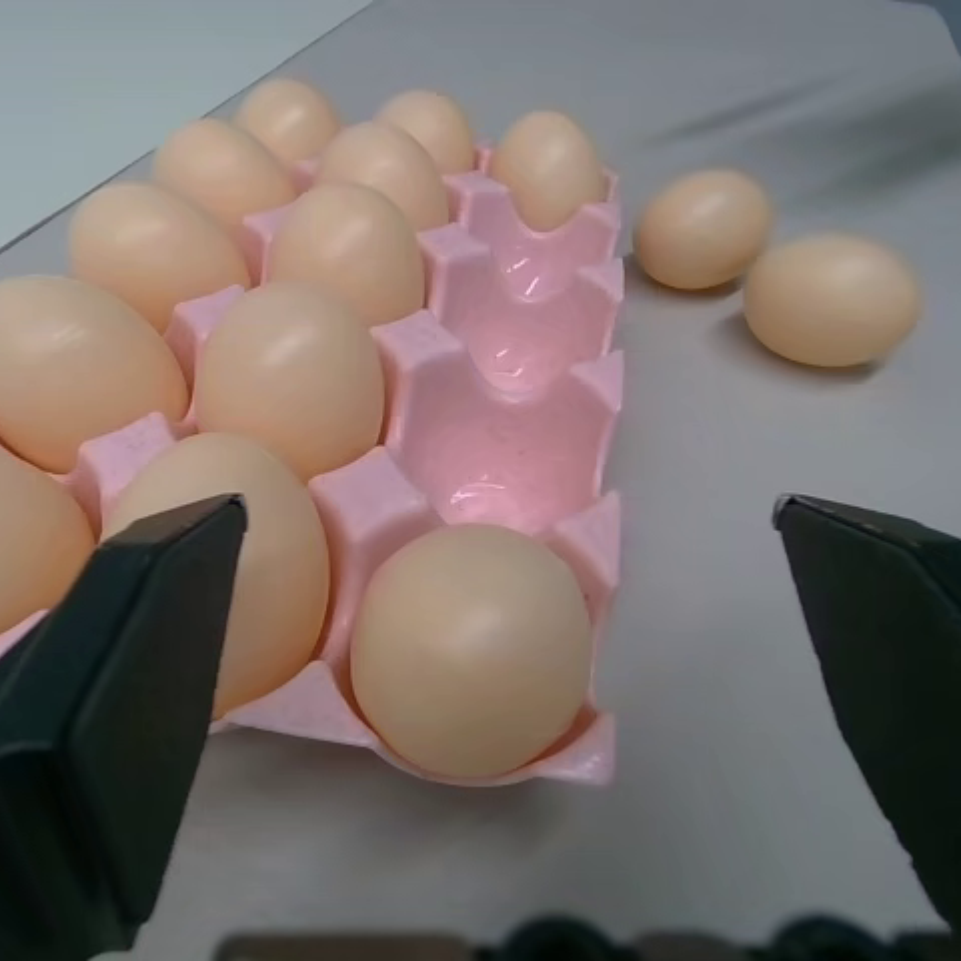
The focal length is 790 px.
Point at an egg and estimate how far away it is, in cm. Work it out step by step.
Pixel: (473, 631)
Edges: (471, 525), (471, 777)
Size in the image = 777 − 525 = 252 px
Real size ≈ 3.9 cm
Depth = focal length × real size ÷ size in the image = 790 × 3.9 ÷ 252 = 12.2 cm
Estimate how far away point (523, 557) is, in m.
0.126
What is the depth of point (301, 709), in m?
0.117
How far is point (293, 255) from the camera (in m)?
0.182
